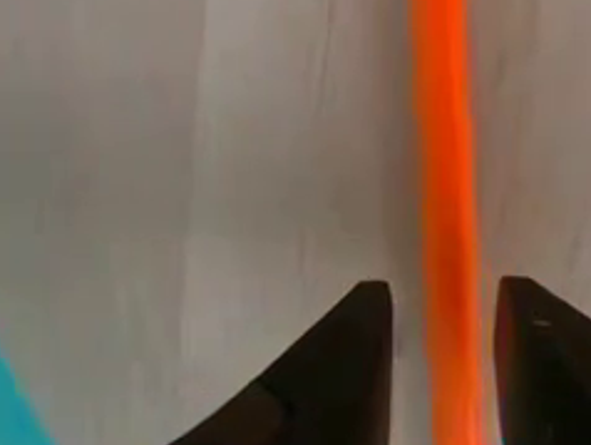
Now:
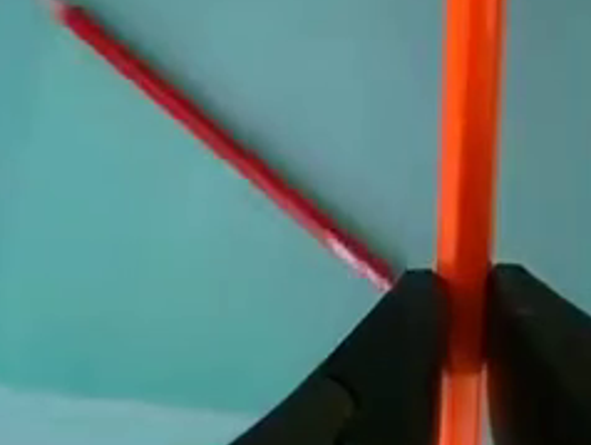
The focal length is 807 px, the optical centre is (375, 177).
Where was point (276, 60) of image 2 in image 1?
out of view
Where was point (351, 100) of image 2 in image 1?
out of view
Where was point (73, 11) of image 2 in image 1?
out of view
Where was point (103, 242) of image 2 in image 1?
out of view
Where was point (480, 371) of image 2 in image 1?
on the gripper
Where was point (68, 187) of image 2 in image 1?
out of view
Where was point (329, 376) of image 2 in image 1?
on the gripper
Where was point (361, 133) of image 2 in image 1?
out of view
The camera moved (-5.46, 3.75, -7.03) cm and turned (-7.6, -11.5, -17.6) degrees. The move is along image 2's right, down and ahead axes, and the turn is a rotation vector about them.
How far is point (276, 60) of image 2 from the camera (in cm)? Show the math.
In image 1: out of view, so can't triangulate
Estimated depth ~ 23.1 cm
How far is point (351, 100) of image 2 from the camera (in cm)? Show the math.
In image 1: out of view, so can't triangulate
Estimated depth ~ 22.7 cm
